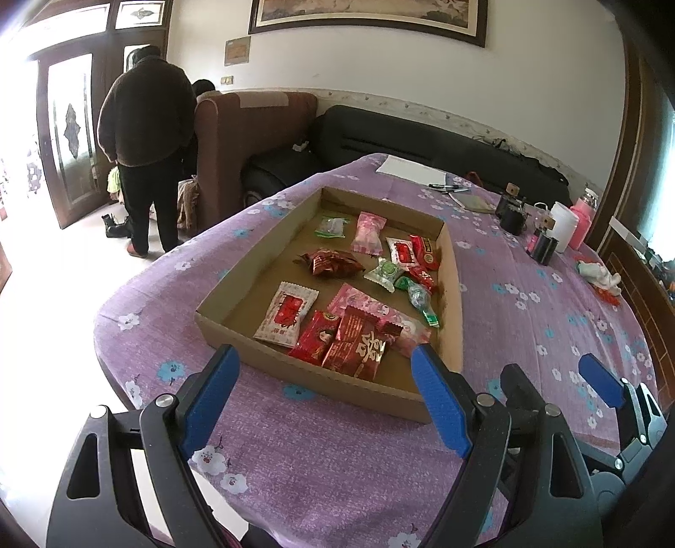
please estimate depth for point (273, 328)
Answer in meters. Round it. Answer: about 0.21 meters
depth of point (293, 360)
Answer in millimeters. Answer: about 160 millimeters
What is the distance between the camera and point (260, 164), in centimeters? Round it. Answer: about 131 centimeters
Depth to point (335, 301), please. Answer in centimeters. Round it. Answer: about 24 centimeters
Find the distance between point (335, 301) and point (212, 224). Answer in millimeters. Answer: about 1417 millimeters
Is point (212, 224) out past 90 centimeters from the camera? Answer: yes
